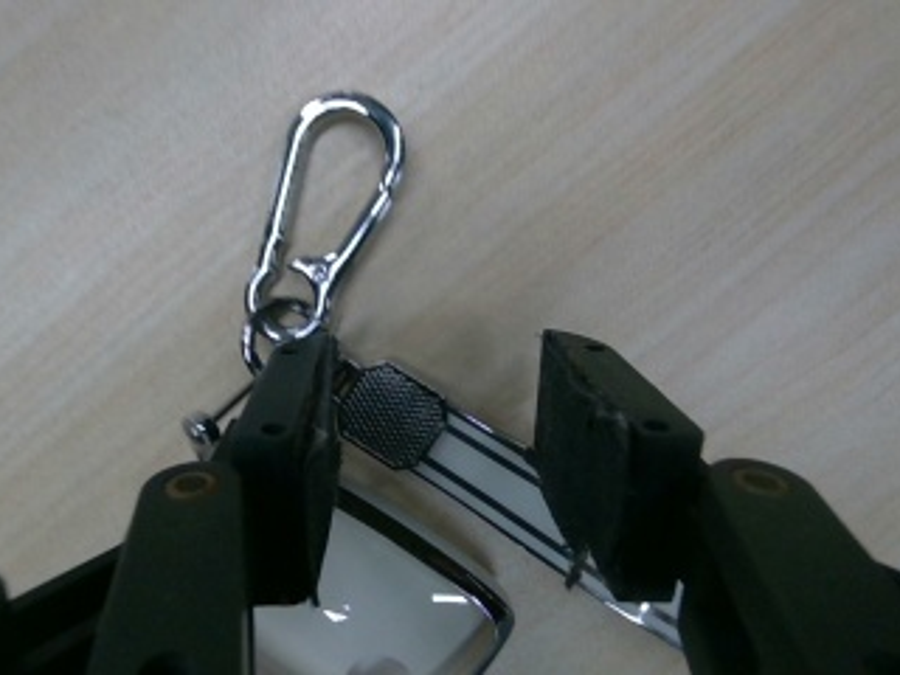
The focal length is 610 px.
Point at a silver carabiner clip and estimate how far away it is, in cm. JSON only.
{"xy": [341, 105], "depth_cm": 11.0}
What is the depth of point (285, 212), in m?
0.11
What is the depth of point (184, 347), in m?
0.11
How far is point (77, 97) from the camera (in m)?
0.11
